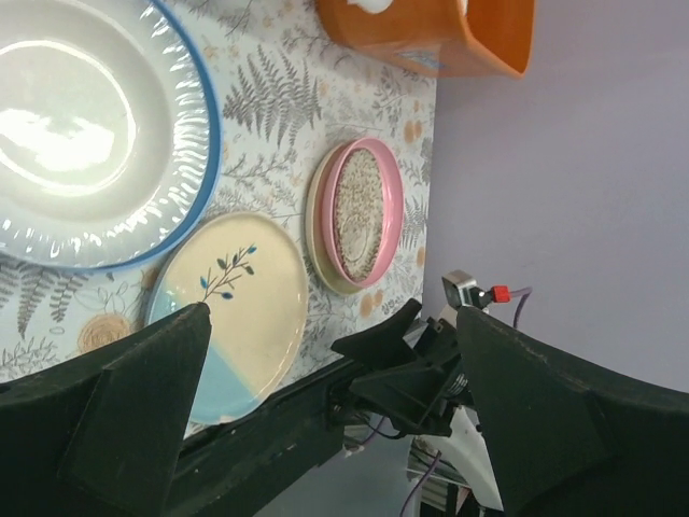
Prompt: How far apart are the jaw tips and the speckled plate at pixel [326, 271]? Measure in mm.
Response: Around 379 mm.

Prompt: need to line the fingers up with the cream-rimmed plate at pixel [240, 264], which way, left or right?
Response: Left.

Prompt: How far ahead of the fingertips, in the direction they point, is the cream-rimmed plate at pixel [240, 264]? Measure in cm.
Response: Around 18.1 cm.

